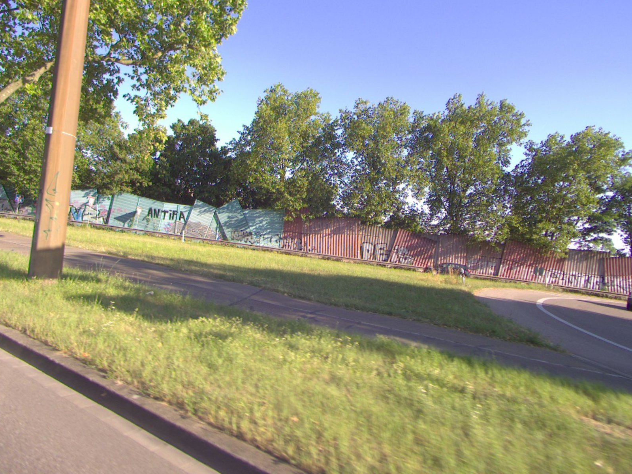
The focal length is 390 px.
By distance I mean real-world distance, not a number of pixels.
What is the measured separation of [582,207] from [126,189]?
163 feet

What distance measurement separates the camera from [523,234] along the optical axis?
45.9m

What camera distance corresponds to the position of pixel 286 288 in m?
12.6

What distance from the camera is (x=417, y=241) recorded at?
141 feet

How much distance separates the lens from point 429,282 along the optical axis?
73.8ft

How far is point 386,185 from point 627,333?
29994 millimetres

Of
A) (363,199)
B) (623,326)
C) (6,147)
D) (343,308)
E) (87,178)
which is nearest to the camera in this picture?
(343,308)

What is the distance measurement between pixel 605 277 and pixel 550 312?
32.0 meters

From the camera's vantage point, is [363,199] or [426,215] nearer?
[363,199]

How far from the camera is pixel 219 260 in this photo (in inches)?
823

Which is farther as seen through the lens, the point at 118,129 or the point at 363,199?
the point at 118,129

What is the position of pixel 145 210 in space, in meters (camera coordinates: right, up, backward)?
(-20.01, 2.97, -45.98)

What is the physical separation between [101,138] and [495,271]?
53176 mm

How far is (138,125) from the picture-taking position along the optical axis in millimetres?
13042

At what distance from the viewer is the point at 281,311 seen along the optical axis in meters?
8.67

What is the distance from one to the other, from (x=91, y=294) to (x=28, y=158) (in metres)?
46.9

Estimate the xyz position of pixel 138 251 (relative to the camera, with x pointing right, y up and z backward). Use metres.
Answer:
(-8.29, -0.68, -18.21)

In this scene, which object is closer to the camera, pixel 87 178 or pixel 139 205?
pixel 139 205

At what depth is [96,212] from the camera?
46504 mm

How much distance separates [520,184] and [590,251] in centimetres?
988

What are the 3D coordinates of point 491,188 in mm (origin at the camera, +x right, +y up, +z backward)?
(19122, 5119, -42501)

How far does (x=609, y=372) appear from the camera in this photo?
7.13 meters

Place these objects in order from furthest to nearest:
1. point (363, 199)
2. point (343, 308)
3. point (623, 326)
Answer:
point (363, 199), point (623, 326), point (343, 308)
